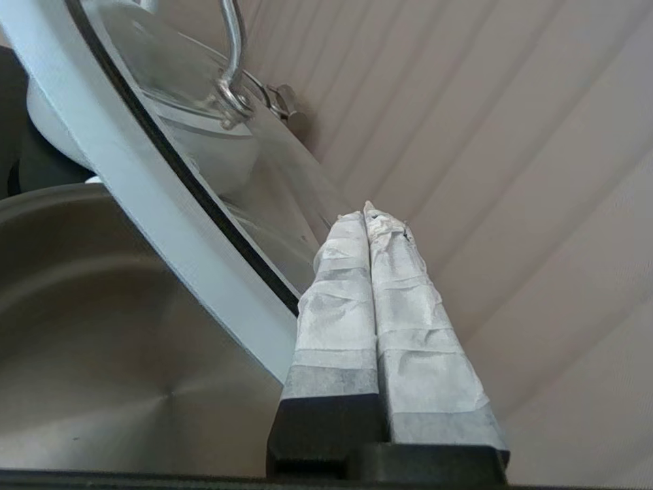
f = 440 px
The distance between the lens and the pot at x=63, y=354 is 31 cm.
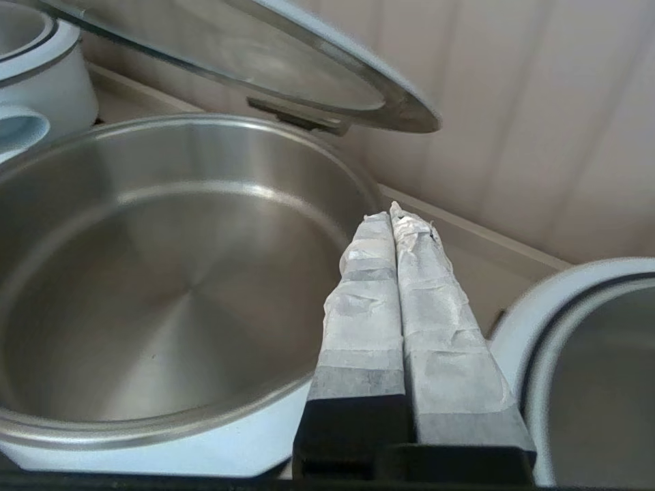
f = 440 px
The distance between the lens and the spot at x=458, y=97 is 37 cm.
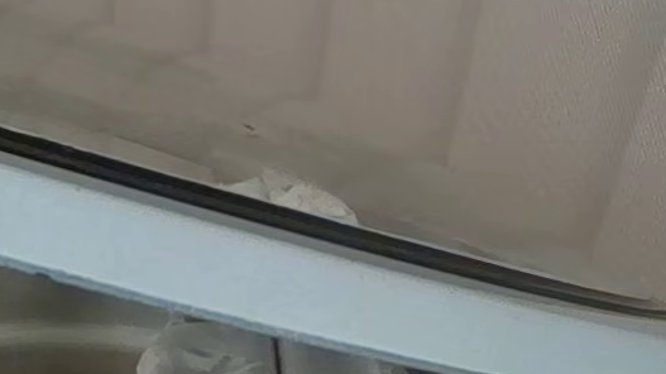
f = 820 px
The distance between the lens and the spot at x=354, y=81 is 36 cm.
